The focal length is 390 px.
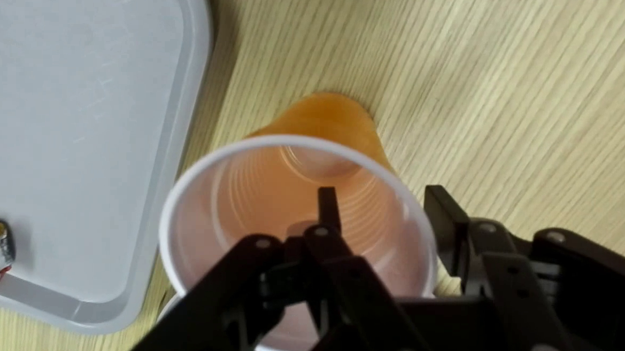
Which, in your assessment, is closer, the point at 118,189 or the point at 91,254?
the point at 118,189

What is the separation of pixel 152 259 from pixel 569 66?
0.281 metres

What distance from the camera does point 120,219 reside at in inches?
10.93

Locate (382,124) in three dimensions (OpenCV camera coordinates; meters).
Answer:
(0.041, -0.030, 0.229)

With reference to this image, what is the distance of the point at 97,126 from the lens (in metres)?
0.247

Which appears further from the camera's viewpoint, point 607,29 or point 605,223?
point 605,223

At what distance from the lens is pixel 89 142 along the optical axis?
25.2 cm

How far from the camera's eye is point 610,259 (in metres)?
0.108

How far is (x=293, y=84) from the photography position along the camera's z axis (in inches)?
8.82

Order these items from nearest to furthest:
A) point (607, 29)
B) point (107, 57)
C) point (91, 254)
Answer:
point (607, 29)
point (107, 57)
point (91, 254)

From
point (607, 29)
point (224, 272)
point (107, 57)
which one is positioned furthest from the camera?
point (107, 57)

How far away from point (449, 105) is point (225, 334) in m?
0.181

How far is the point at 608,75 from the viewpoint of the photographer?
20.4 centimetres

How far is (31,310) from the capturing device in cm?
30.9

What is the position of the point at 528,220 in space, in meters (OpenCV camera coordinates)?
(0.135, 0.028, 0.246)

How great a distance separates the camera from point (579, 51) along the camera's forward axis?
201 mm

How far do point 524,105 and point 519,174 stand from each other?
0.140 feet

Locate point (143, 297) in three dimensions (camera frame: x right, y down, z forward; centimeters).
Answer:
(-12.5, 9.0, 28.9)

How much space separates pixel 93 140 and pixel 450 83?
223mm

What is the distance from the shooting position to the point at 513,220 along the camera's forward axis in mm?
247

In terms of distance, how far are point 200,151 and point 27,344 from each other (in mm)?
273

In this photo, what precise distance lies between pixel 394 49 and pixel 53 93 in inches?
8.17
